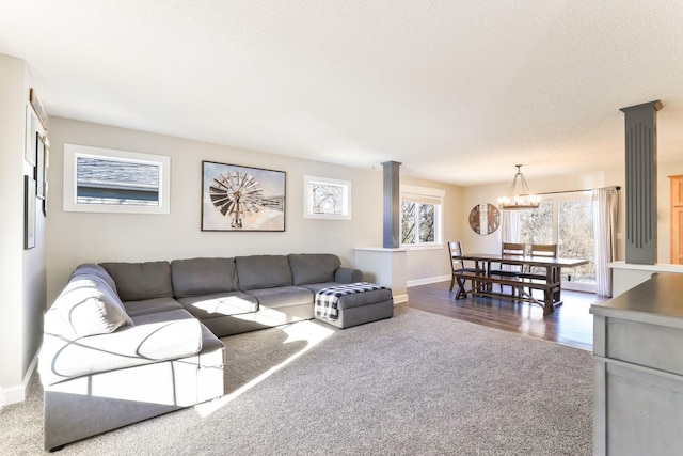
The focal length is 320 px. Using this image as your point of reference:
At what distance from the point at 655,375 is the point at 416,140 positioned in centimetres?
361

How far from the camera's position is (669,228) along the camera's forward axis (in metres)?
5.03

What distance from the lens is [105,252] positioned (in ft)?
11.8

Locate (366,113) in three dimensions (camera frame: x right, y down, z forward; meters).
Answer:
(0.25, -1.14, 3.25)

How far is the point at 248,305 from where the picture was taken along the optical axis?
3639 mm

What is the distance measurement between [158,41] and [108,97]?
1269 millimetres

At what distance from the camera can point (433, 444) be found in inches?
68.9

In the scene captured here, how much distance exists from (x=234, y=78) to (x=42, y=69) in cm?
140

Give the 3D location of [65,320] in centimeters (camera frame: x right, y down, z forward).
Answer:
(-155, 52, 183)

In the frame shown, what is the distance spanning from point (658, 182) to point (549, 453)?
227 inches

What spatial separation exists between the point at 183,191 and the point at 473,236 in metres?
6.57

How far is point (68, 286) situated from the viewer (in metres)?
2.22

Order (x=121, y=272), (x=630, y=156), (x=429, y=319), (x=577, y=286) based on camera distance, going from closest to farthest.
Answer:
(x=630, y=156) → (x=121, y=272) → (x=429, y=319) → (x=577, y=286)

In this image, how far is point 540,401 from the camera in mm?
2203

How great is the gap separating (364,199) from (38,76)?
15.2ft

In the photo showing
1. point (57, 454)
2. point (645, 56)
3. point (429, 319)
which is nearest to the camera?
point (57, 454)

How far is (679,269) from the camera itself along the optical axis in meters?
2.58

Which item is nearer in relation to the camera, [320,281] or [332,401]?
[332,401]

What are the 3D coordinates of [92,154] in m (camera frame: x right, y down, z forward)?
(-2.72, -0.80, 3.54)

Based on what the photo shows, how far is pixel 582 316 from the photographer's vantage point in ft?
14.3

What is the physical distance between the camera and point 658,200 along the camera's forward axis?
17.3 ft

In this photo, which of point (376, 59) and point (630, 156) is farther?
point (630, 156)

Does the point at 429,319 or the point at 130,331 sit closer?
the point at 130,331
